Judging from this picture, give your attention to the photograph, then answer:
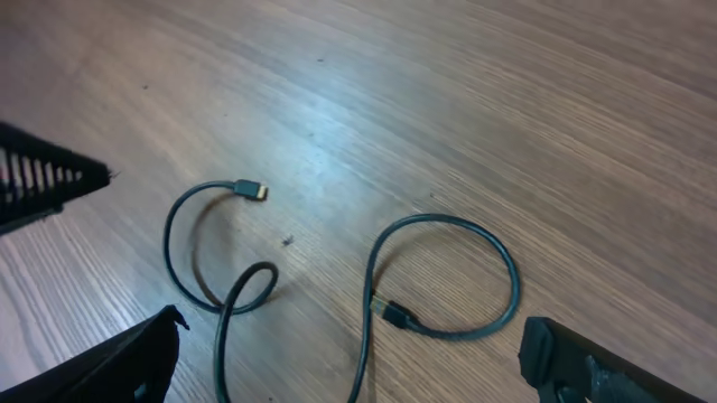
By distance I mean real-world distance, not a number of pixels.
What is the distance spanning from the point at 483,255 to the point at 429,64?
16.9cm

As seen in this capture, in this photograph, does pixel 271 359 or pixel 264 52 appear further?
pixel 264 52

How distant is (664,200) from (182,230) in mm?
392

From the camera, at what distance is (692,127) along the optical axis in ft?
0.812

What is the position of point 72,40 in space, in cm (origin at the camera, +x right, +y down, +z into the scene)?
(-36.8, -20.8, 46.8)

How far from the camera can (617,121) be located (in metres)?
0.262

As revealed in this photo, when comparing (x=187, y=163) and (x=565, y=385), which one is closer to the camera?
(x=565, y=385)

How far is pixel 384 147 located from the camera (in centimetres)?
30.9

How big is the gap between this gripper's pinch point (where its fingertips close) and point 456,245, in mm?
195

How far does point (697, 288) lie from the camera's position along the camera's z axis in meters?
0.227

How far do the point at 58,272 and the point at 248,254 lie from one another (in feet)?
0.761

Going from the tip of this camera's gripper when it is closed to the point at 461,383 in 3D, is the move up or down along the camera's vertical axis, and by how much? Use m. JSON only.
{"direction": "down", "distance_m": 0.093}

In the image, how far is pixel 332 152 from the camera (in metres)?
0.322

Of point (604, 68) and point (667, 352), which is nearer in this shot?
point (667, 352)

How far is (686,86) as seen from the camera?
10.00 inches

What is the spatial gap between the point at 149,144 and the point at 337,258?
249 millimetres

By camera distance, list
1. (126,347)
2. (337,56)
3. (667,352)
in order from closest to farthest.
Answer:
(126,347) → (667,352) → (337,56)

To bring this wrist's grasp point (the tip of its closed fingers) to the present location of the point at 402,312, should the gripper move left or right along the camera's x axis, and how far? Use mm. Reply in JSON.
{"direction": "right", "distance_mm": 36}

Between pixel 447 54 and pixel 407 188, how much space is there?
0.124 metres

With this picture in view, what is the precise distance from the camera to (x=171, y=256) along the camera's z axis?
34.6 cm

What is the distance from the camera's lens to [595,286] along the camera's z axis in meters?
0.243

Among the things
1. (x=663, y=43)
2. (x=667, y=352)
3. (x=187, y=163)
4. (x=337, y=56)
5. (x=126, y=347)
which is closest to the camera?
(x=126, y=347)

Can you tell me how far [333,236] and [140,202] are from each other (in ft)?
0.710

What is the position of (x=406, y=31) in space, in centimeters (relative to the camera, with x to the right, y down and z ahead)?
(4.7, -15.4, 32.9)

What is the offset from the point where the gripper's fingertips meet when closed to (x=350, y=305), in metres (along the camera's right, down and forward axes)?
(-0.004, 0.048, 0.192)

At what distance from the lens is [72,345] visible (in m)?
0.357

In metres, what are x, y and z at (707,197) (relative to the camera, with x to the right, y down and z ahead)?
(0.231, -0.002, 0.236)
